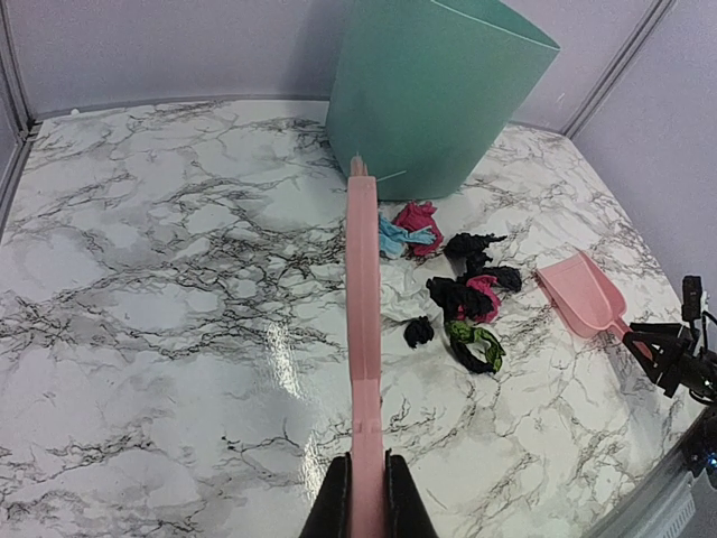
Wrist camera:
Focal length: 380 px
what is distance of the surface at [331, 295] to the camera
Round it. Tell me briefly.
Approximately 38 centimetres.

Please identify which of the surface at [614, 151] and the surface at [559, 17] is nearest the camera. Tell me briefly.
The surface at [559, 17] is in front.

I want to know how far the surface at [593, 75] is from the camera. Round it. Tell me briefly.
72 centimetres or so.

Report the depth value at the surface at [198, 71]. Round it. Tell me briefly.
The depth is 48 centimetres.

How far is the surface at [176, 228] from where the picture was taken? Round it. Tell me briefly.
Depth: 37 centimetres.

